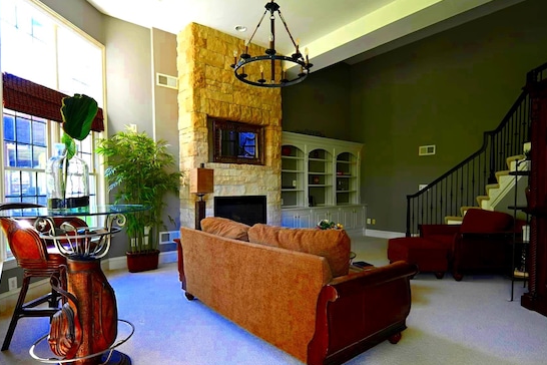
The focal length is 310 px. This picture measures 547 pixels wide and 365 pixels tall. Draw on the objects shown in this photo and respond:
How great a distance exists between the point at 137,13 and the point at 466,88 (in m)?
6.05

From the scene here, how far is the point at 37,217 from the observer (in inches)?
59.9

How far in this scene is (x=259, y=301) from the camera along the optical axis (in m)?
2.18

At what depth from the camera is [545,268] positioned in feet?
9.27

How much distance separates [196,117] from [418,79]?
5.01 meters

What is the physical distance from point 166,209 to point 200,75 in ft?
7.05

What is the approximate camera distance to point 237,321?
7.89 ft

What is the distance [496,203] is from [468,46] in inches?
131

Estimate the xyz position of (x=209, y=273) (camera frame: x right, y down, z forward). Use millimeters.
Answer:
(-562, 805, 2730)

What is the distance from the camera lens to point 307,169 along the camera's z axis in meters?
6.66

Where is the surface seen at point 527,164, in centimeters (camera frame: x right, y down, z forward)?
(340, -23, 407)

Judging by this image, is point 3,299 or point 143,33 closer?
point 3,299

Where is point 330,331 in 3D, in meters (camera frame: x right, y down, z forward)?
(0.33, 0.86, 1.76)

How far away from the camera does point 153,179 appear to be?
445 cm

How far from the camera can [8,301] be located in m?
2.99

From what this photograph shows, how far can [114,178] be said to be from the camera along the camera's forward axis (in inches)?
168

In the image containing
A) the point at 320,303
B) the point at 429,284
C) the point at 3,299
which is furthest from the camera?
the point at 429,284

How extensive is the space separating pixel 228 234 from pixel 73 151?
4.11 ft

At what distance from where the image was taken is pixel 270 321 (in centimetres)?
210

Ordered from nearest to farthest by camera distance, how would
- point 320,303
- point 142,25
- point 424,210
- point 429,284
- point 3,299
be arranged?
point 320,303 → point 3,299 → point 429,284 → point 142,25 → point 424,210

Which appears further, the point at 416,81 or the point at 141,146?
the point at 416,81

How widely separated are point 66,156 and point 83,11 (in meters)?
3.21
